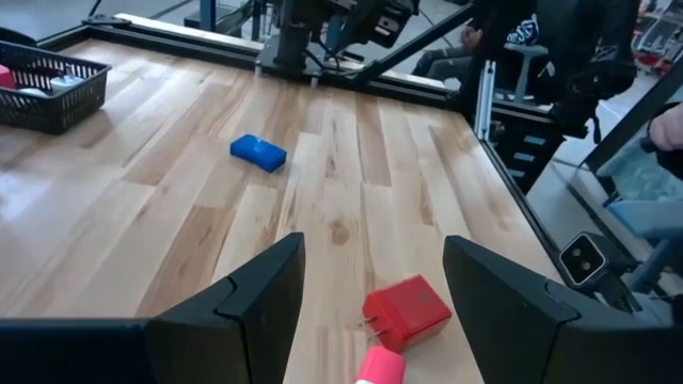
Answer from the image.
Q: Which is closer to the camera if you compare point (537,178) and the red block seen at (409,313)?
[A] the red block seen at (409,313)
[B] point (537,178)
A: [A] the red block seen at (409,313)
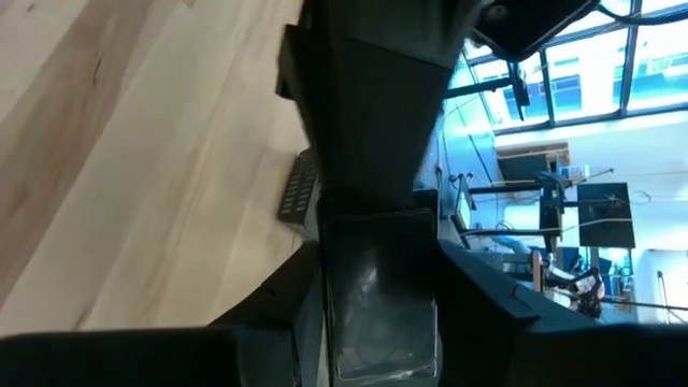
Q: Which is closer to the camera if you compare point (34,269) and point (565,213)?
[A] point (565,213)
[B] point (34,269)
A: [B] point (34,269)
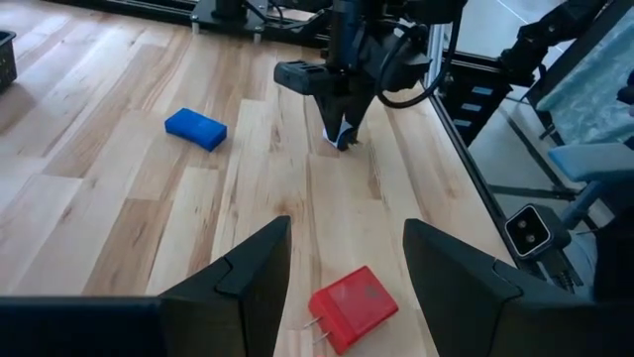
Q: Which is closer to the camera if you compare point (101,179) and the red block seen at (352,305)?
[A] point (101,179)
[B] the red block seen at (352,305)
A: [B] the red block seen at (352,305)
